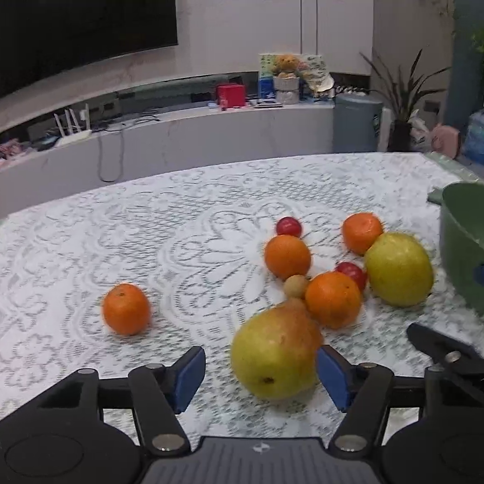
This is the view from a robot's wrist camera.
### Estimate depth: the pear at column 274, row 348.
About 179mm

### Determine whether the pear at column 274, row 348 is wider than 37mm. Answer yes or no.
Yes

